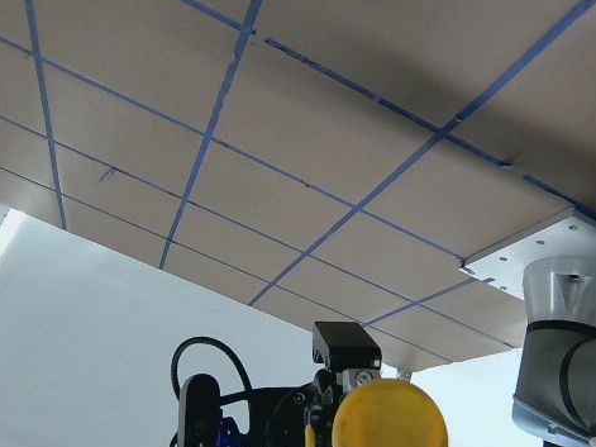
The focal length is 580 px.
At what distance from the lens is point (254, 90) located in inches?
27.58

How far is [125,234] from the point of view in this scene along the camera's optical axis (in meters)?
1.313

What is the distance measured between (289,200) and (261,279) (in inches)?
15.85

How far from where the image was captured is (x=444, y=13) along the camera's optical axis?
51.2 centimetres

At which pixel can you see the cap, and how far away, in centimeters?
(387,441), 22.3 centimeters

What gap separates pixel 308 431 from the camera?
0.316 meters

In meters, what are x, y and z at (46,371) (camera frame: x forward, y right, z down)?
(1.497, -0.636, 0.375)

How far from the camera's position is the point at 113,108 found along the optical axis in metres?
0.844

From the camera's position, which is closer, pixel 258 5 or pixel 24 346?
pixel 258 5

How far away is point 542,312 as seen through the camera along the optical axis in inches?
30.30

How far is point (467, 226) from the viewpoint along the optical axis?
0.810 meters

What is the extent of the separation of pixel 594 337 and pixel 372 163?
0.363 m

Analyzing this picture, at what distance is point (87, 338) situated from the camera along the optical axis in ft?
5.013

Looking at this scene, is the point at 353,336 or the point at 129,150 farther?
the point at 129,150

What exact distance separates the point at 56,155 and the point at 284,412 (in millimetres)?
838

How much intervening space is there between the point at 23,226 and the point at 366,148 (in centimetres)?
116.2

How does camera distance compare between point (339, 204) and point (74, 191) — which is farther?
point (74, 191)

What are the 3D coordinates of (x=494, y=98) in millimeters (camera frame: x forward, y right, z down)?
(579, 195, -125)
